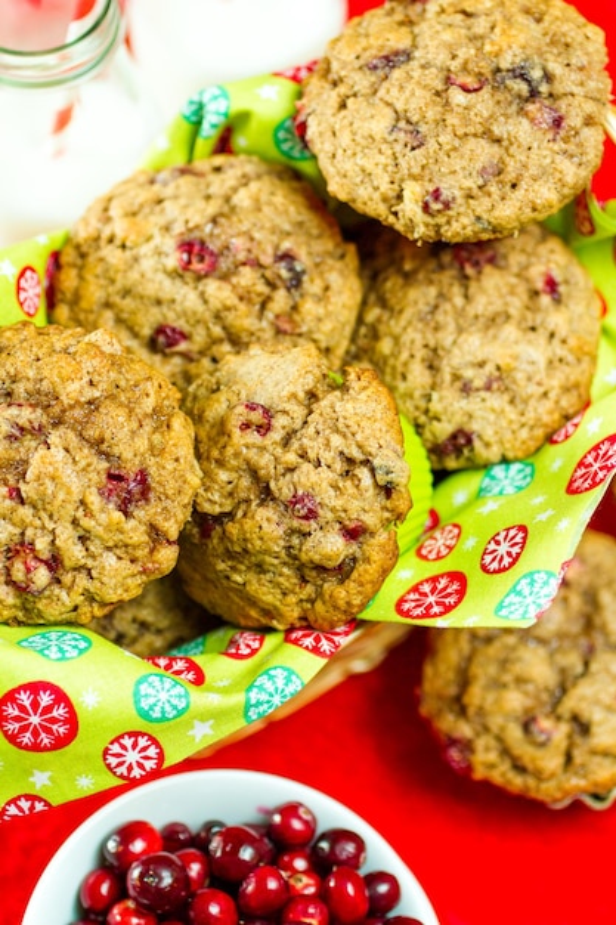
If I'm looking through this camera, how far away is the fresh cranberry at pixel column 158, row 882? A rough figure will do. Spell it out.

thirty-nine centimetres

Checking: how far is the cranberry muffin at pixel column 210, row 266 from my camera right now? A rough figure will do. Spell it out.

forty-two centimetres

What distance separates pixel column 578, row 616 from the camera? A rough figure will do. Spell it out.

forty-seven centimetres

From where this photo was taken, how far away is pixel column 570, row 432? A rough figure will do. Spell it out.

forty-three centimetres

